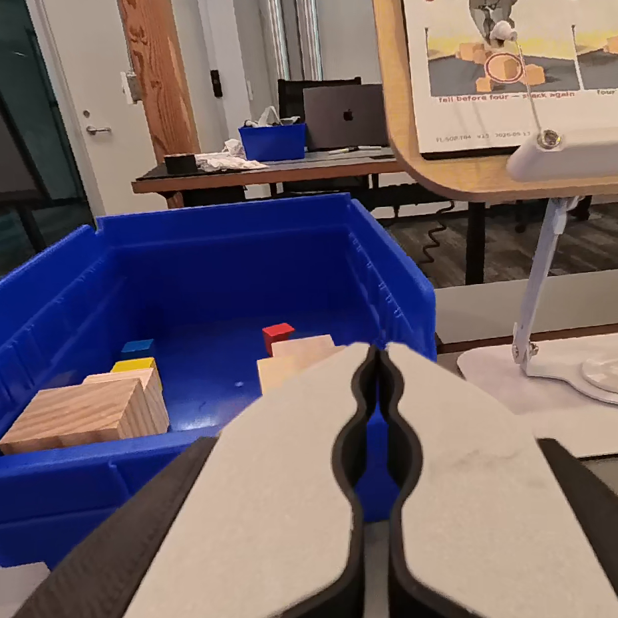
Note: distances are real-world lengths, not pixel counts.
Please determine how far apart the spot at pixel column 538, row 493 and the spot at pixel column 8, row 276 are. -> About 31.8 centimeters.
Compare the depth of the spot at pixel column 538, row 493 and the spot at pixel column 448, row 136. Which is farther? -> The spot at pixel column 448, row 136, it's more distant.
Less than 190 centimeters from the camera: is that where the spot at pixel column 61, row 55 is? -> no
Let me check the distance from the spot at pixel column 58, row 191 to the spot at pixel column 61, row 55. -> 83.0 centimeters
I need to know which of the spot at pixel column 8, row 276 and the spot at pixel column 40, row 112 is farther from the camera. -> I'd go with the spot at pixel column 40, row 112.
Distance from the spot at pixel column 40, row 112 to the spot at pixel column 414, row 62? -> Just about 416.1 centimeters.
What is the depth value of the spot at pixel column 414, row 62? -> The camera is 32.5 centimeters from the spot at pixel column 414, row 62.
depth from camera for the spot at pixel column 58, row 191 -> Looks like 413.2 centimeters.
